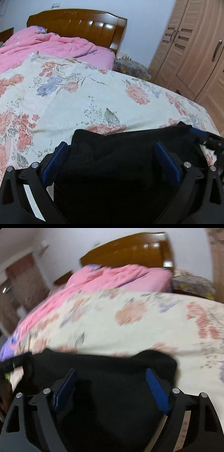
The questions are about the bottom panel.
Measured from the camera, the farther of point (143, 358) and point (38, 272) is point (38, 272).
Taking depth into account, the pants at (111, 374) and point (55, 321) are 46 cm apart.
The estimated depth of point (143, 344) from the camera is 19 cm.
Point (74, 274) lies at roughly 149 cm from the camera.
